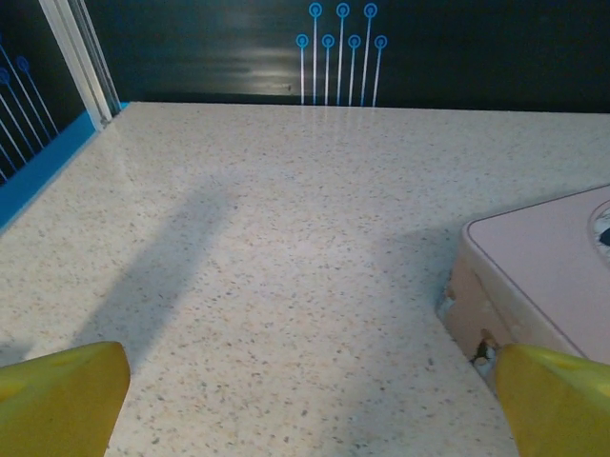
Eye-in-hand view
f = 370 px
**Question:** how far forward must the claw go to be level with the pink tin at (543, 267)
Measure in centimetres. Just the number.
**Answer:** 11.3

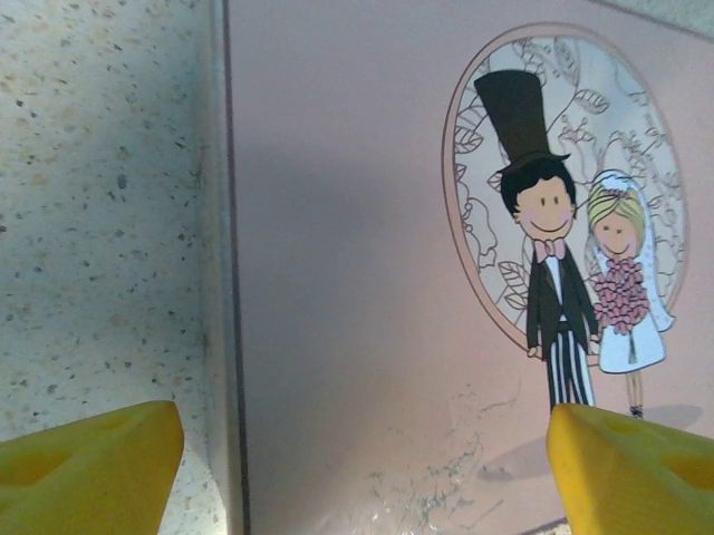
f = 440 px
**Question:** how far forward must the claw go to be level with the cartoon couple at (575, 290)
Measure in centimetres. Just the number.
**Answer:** 5.4

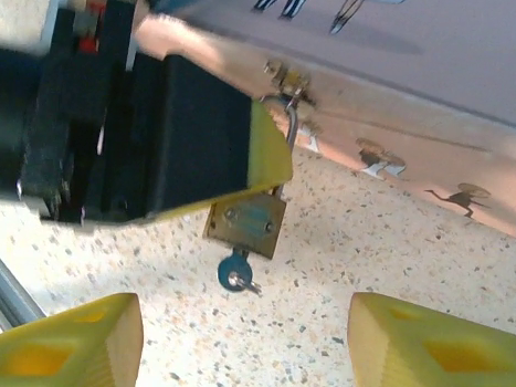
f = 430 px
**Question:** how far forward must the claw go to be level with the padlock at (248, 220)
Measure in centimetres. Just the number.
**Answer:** 7.7

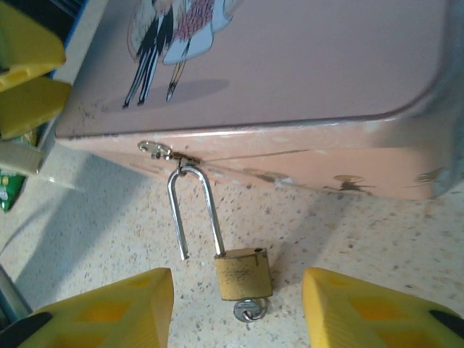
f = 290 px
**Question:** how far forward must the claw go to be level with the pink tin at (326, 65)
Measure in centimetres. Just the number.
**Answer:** 2.6

